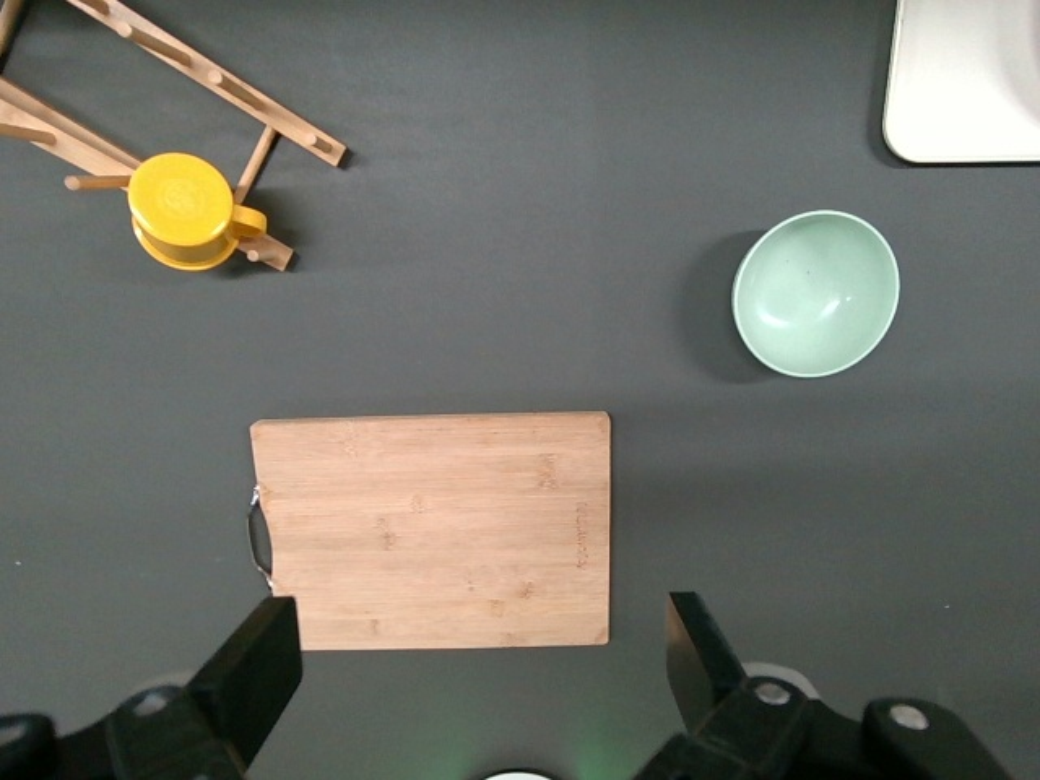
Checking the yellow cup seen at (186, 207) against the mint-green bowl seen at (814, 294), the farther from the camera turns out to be the mint-green bowl.
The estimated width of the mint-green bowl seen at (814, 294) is 5.3 inches.
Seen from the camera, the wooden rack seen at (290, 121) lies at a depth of 19.6 inches.
